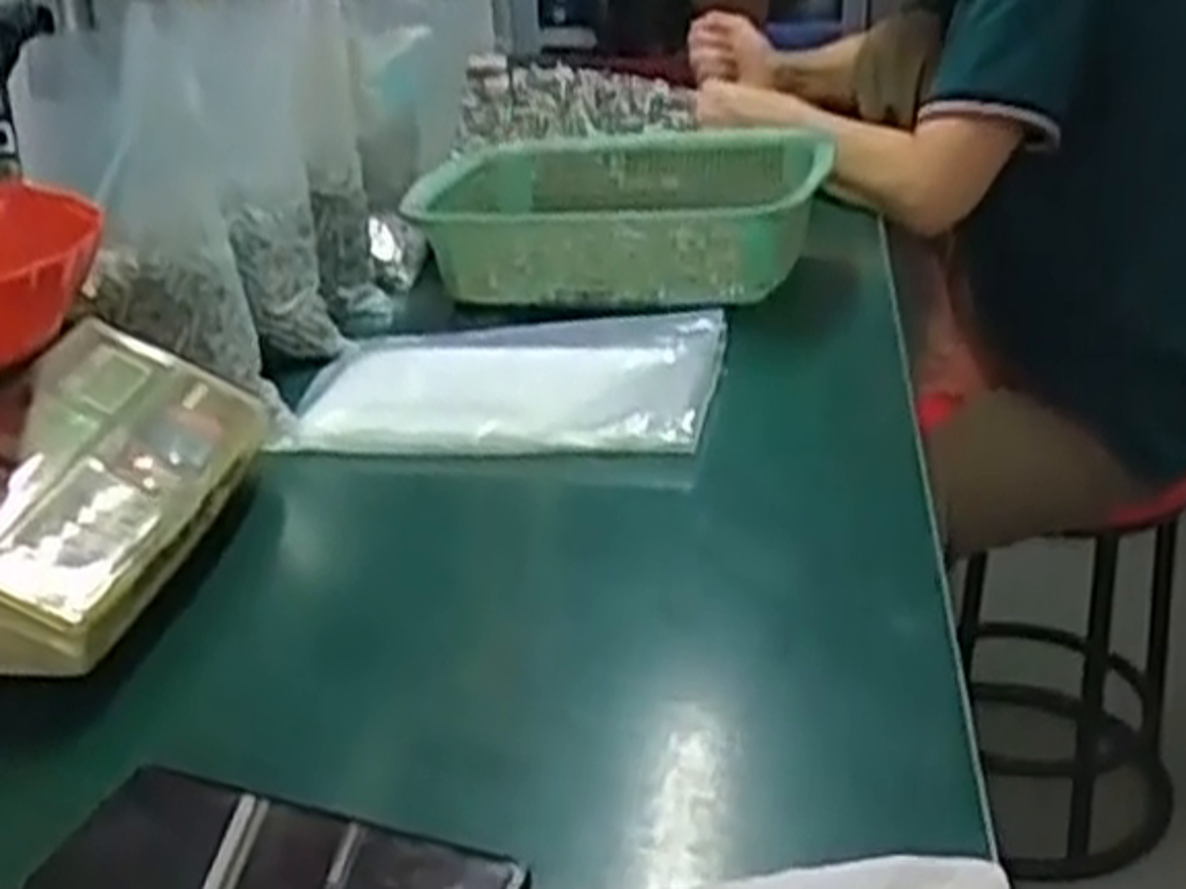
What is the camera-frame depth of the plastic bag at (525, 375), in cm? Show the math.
Edge pixels: (305, 392), (718, 383)
Physical size across the view ≈ 25.7 cm
Size in pixels = sqrt((718 - 305)^2 + (392 - 383)^2) = 413 px
Focal length ≈ 1490 px
Distance from the camera = focal length * physical size / size in pixels = 1490 * 25.7 / 413 = 92.7 cm
